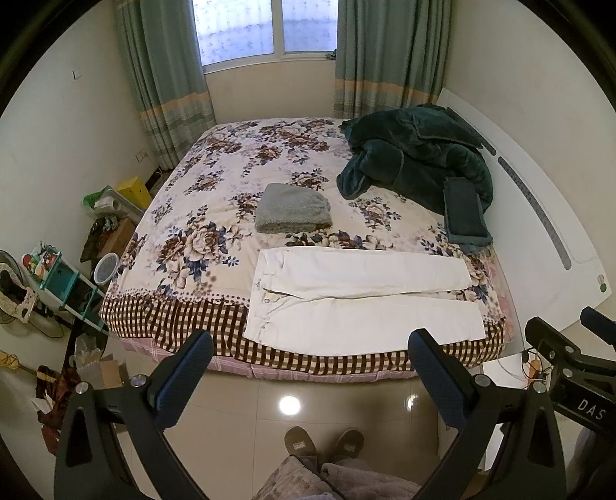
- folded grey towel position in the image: (293, 210)
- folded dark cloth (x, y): (464, 212)
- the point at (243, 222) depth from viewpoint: 38.8 inches
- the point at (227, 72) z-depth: 57.0 inches
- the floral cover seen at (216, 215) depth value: 39.8 inches
